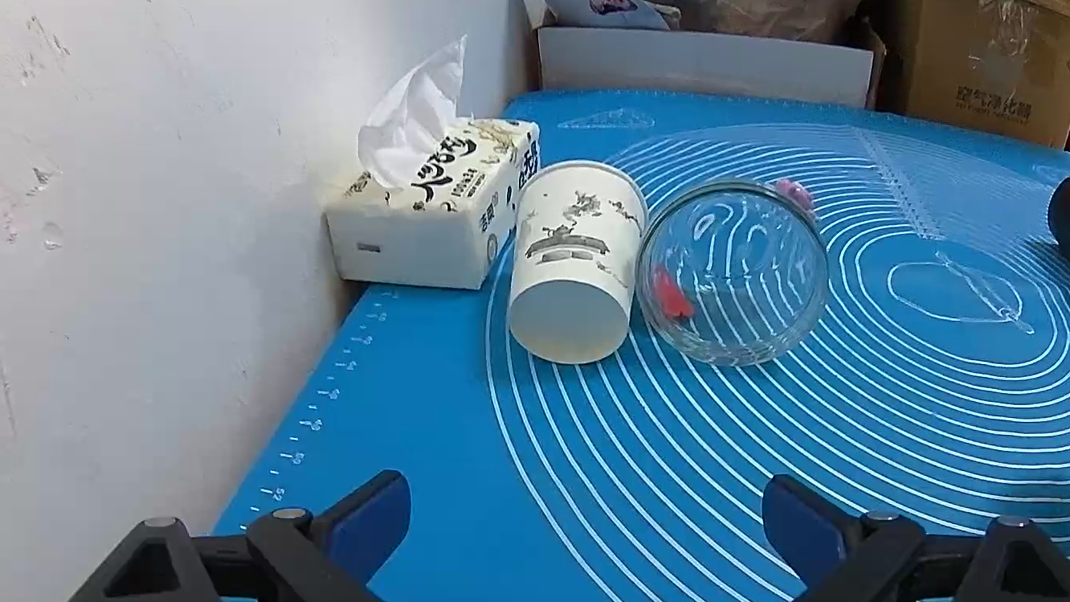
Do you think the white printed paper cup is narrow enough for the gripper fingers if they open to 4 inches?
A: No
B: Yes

B

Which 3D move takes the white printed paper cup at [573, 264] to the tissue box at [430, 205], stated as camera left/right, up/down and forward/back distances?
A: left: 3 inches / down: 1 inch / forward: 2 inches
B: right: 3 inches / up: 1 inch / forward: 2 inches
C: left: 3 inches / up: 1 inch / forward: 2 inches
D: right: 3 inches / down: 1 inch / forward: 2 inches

C

